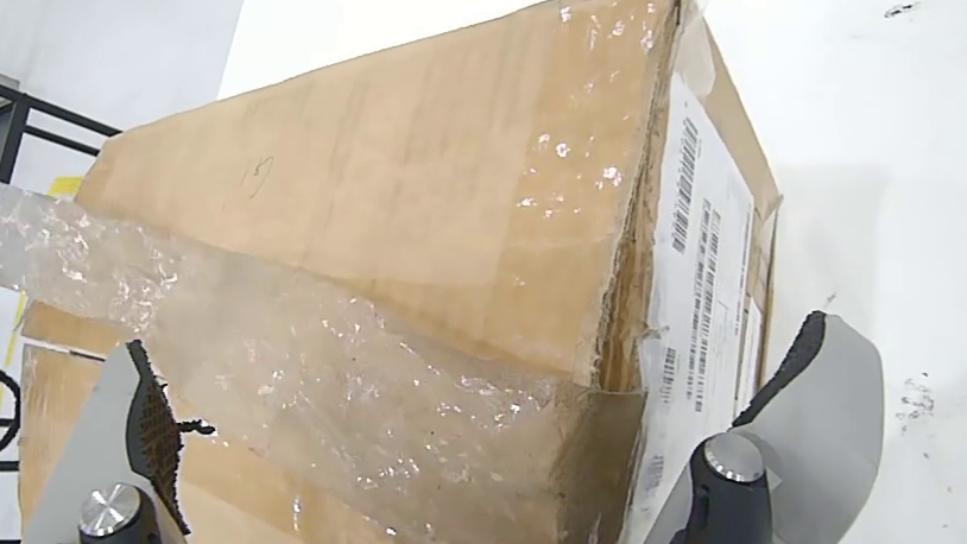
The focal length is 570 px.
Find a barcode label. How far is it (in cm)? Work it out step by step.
Pixel: (687, 132)
Edge pixels: (679, 252), (692, 120)
Size in pixels = sqrt((692 - 679)^2 + (252 - 120)^2) = 133 px
Real size: about 3.2 cm
Depth = focal length * real size / size in pixels = 570 * 3.2 / 133 = 13.7 cm
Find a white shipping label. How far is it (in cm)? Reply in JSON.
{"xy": [693, 346], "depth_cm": 14.8}
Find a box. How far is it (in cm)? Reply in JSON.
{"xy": [550, 189], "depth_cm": 13.4}
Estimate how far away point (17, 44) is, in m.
3.660
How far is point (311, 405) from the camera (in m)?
0.152
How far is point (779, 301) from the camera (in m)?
0.242
